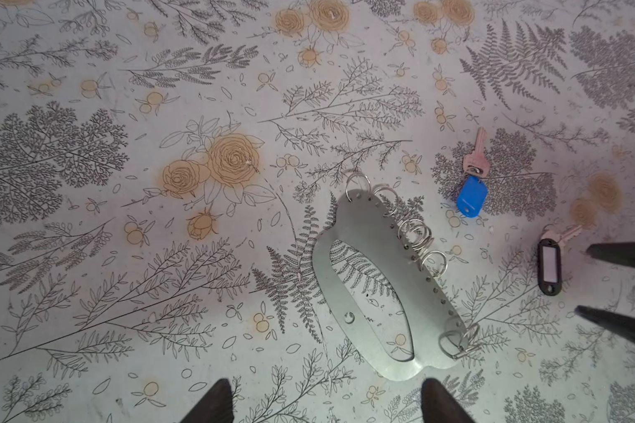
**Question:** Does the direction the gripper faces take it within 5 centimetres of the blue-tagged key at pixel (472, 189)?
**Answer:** No.

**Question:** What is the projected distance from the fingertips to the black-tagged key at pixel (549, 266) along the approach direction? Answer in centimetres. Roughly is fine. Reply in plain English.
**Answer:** Around 15 centimetres to go.

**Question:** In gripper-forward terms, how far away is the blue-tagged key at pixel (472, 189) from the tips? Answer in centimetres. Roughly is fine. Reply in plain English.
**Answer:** 18 centimetres in the pointing direction.

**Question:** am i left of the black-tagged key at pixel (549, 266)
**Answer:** Yes.

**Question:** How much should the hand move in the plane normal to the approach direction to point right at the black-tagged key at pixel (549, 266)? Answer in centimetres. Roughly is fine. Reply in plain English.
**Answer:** It's 20 centimetres right and 5 centimetres down.

